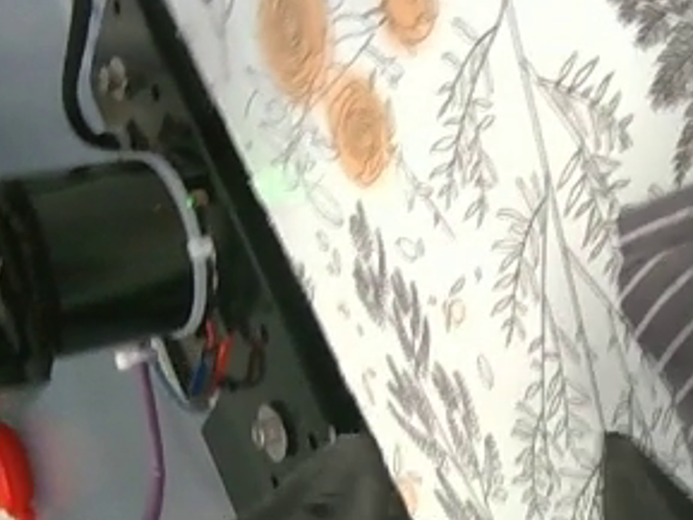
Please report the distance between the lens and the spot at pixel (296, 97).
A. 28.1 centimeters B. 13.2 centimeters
A
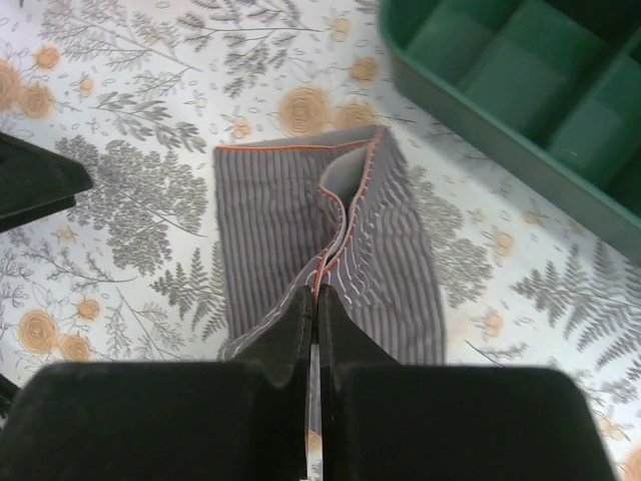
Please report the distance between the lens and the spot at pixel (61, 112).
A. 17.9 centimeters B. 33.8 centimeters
B
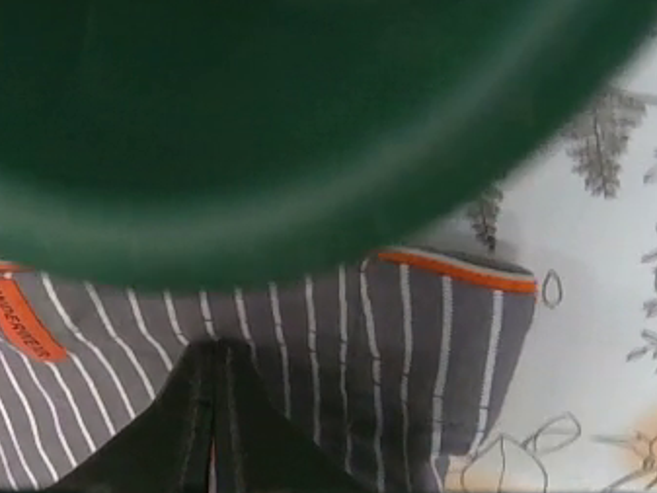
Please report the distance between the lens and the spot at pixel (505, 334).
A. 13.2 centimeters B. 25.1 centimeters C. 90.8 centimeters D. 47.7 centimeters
A
